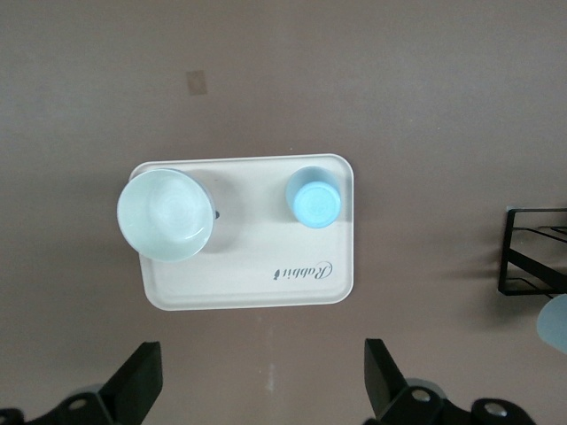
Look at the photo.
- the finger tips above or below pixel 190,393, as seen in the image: above
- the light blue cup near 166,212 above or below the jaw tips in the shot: above
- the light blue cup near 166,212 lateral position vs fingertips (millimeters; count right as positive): -155
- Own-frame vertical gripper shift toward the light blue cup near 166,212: up
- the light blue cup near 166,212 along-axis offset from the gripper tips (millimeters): 309
